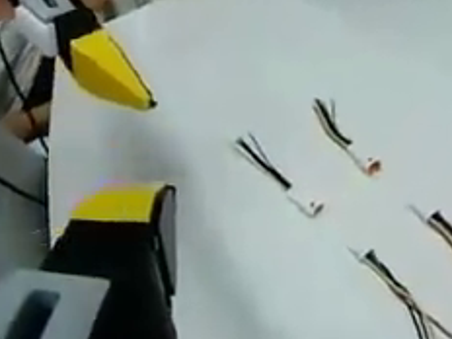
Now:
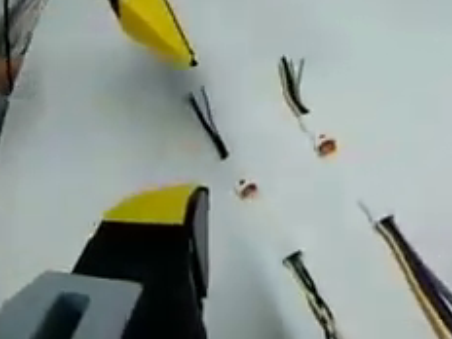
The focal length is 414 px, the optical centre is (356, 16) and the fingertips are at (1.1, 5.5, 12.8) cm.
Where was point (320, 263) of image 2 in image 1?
[390, 256]
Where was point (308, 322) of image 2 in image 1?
[392, 301]
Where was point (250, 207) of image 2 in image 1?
[320, 222]
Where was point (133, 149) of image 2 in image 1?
[196, 188]
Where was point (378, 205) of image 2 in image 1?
[426, 206]
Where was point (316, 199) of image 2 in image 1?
[373, 209]
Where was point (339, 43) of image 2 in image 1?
[361, 81]
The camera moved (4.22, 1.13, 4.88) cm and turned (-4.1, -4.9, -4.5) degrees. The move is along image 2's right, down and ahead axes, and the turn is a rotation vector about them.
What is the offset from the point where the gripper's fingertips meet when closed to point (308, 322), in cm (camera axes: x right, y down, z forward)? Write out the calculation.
Same point in image 1: (392, 301)
Lens distortion: too large to triangulate
Depth by eye: about 13.3 cm
Right of the camera: about -1.9 cm
Down from the camera: about 12.4 cm
Offset = (right, down, depth) - fingertips = (-1.9, 12.4, 13.3) - (1.1, 5.5, 12.8) = (-3.0, 6.9, 0.5) cm
Between the fingers? no
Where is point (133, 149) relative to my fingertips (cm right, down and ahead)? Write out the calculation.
Same point in image 1: (196, 188)
Lens distortion: too large to triangulate
Depth by eye: about 22.4 cm
Right of the camera: about -14.1 cm
Down from the camera: about 8.4 cm
Offset = (right, down, depth) - fingertips = (-14.1, 8.4, 22.4) - (1.1, 5.5, 12.8) = (-15.2, 2.9, 9.6) cm
Between the fingers? no
